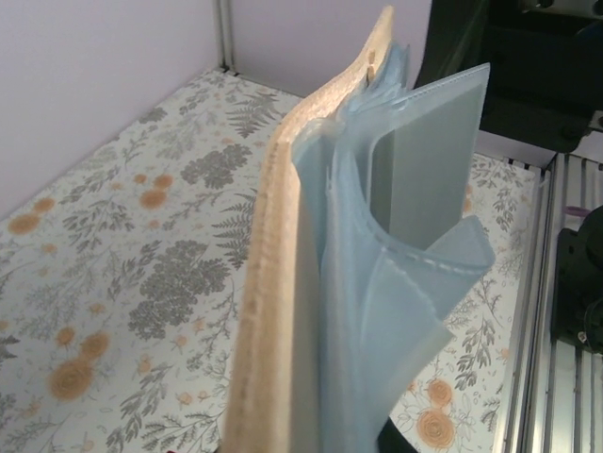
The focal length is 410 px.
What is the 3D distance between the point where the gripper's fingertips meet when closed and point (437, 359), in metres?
0.438

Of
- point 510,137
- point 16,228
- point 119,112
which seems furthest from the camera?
point 119,112

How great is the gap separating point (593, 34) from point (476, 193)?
55.7 cm

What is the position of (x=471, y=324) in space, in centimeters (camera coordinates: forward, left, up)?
(51.6, -21.8, -12.5)

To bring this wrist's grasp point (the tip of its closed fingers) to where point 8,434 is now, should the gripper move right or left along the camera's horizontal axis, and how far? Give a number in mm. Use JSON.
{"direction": "left", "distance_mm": 299}

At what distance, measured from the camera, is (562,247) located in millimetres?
585

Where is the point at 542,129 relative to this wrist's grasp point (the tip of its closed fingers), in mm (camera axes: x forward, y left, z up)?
(80, -102, 77)

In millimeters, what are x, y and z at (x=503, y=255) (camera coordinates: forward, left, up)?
(591, -298, -42)

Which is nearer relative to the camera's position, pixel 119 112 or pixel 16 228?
pixel 16 228

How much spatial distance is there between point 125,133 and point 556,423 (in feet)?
2.522

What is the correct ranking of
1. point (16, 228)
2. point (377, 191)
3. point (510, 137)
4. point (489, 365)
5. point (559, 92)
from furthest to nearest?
1. point (16, 228)
2. point (489, 365)
3. point (510, 137)
4. point (559, 92)
5. point (377, 191)

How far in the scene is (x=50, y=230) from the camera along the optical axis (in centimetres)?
58.6

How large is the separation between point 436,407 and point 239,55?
81.0 cm

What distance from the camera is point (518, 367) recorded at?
1.577ft

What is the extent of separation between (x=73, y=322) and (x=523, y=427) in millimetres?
531

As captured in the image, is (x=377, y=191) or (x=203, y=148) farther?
(x=203, y=148)

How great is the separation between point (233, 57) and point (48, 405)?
771mm

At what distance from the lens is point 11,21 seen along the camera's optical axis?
0.509 m

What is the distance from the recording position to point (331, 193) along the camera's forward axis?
2.75 inches

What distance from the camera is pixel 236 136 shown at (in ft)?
2.446

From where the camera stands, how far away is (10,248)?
1.844 ft

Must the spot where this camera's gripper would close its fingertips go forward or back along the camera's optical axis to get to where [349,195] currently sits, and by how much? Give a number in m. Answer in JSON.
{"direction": "back", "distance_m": 0.024}

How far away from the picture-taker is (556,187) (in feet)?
2.260

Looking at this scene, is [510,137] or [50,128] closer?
[510,137]

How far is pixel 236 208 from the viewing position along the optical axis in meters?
0.629

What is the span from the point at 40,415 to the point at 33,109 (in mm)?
407

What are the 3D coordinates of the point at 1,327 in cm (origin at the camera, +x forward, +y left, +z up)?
(48.9, 35.7, -11.9)
